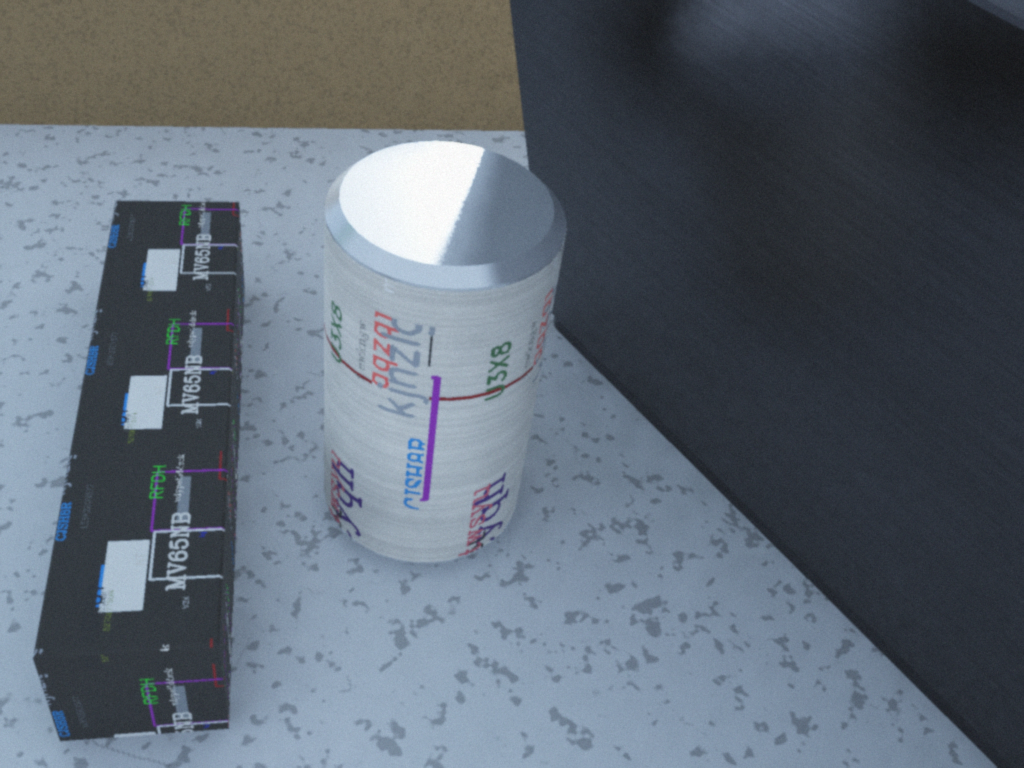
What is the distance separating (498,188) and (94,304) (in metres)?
0.20

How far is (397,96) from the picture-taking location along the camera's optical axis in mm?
538

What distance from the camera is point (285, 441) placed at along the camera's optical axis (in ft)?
1.29

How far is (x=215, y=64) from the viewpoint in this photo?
511mm

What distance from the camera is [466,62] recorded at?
53.2cm

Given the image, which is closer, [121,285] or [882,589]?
[882,589]

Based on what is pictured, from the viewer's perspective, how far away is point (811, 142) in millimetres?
253

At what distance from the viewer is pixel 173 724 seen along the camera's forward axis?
0.31 meters

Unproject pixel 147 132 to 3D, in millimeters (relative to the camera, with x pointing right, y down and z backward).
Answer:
(-172, -119, -523)

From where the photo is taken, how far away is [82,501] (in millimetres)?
311

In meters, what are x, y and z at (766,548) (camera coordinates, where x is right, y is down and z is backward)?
(0.088, 0.057, -0.384)

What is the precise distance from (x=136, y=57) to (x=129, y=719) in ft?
1.05

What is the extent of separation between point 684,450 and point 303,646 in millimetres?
155

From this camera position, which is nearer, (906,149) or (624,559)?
(906,149)

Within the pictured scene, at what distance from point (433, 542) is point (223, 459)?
70 millimetres

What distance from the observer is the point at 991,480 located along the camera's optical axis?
26.2 cm

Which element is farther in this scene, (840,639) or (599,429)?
(599,429)
